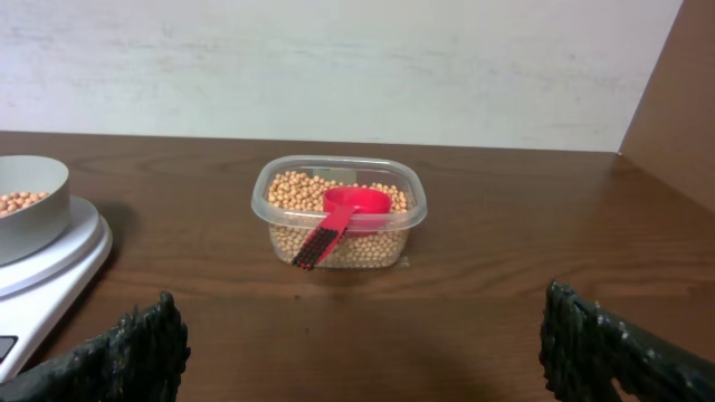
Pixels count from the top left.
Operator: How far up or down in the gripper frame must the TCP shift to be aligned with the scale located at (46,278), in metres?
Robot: down by 0.105 meters
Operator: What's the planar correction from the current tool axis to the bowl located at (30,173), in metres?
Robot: left by 0.298 meters, down by 0.044 meters
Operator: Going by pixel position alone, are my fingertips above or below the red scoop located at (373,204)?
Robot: below
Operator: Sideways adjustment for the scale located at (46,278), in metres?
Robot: left by 0.246 meters
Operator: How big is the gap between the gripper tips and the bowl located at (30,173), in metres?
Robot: 0.382 meters
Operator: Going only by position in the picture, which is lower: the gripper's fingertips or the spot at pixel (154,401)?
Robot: the spot at pixel (154,401)
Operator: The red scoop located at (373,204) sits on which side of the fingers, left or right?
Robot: right
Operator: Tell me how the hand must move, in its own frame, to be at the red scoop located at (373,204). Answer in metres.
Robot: right by 0.018 meters, down by 0.082 meters, forward by 0.249 meters
